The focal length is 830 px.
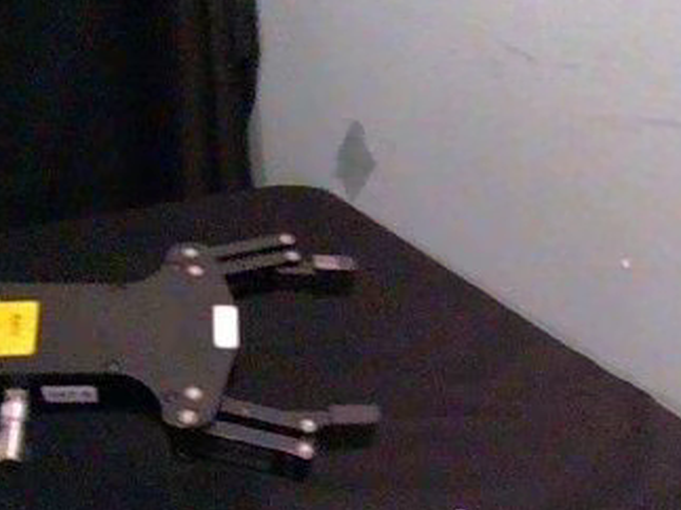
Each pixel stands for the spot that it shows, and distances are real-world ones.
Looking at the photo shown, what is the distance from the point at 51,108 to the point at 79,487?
0.543 meters

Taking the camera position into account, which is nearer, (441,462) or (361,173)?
(441,462)

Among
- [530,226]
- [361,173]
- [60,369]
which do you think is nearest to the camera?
[60,369]

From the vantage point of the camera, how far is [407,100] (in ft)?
2.246

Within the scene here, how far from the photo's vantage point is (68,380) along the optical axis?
0.299m

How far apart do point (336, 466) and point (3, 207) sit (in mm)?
581

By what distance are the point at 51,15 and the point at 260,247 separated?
0.601m

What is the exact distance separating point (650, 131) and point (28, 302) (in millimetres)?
343

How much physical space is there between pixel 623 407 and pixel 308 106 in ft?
1.542

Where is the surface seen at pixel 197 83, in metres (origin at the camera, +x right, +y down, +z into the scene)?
(-0.147, -0.177, 0.903)

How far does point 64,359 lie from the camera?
30.0 centimetres

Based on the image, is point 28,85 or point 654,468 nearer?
point 654,468

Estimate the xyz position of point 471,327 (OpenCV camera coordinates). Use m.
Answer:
(0.093, 0.052, 0.579)

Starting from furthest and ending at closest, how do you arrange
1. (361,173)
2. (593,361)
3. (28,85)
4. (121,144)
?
(121,144) > (28,85) > (361,173) > (593,361)

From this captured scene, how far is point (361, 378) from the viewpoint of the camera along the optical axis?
525 millimetres

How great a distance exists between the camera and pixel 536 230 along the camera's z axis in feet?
1.883

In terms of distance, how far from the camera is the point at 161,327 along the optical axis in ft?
1.032

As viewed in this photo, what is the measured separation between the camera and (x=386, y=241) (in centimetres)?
71.6

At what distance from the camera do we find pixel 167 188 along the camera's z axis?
958 millimetres

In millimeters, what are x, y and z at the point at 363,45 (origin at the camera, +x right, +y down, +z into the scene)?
(22, -178, 726)

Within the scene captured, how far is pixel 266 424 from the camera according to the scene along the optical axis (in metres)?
0.295

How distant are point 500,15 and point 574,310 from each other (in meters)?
0.206
